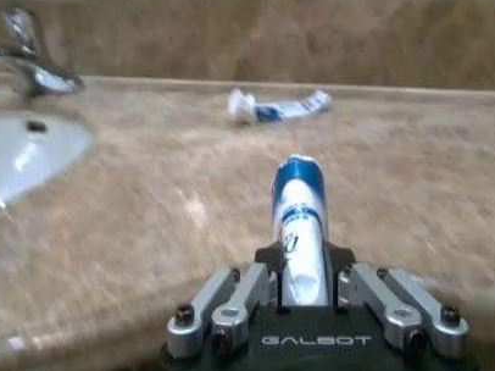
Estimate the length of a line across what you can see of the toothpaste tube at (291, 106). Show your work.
Physical size ≈ 15.1 cm
Edges: (228, 105), (328, 108)
Size in pixels = sqrt((328 - 228)^2 + (108 - 105)^2) = 100 px
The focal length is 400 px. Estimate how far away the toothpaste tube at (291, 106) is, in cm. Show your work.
Distance = focal length * physical size / size in pixels = 400 * 15.1 / 100 = 60.4 cm
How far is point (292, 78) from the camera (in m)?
0.691
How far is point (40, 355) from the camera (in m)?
0.288
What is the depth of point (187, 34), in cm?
71.9
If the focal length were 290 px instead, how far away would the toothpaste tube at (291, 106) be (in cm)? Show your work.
Distance = focal length * physical size / size in pixels = 290 * 15.1 / 100 = 43.8 cm
